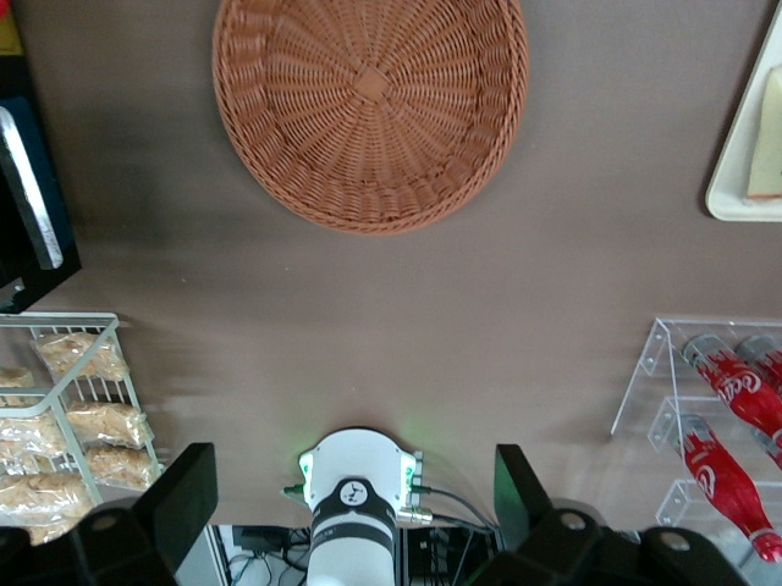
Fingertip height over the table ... 41.9 cm
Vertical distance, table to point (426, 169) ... 1.6 cm
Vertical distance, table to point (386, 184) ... 1.5 cm
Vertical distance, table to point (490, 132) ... 4.1 cm
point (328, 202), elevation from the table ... 3.5 cm
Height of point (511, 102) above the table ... 5.3 cm
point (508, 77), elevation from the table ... 4.6 cm
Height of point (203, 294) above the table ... 0.0 cm
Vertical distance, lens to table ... 53.3 cm
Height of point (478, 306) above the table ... 0.0 cm
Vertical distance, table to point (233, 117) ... 4.5 cm
